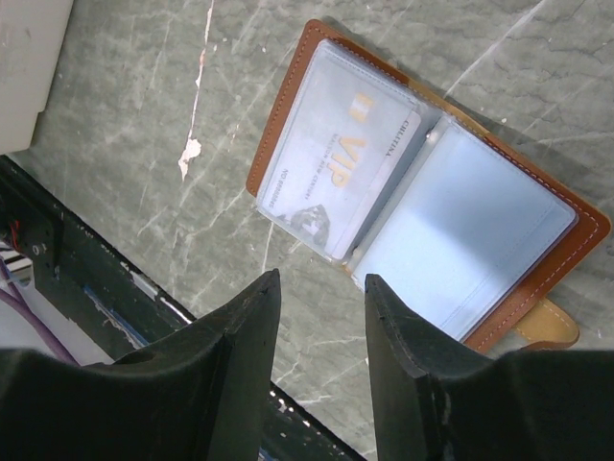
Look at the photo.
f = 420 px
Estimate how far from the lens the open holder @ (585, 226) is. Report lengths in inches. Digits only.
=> 5.6
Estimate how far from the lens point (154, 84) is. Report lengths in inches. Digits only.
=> 11.1
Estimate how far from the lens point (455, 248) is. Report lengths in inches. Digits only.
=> 6.9
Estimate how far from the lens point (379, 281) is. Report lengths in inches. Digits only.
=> 5.1
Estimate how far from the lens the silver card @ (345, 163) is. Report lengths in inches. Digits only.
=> 7.7
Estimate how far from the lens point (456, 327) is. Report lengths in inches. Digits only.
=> 7.1
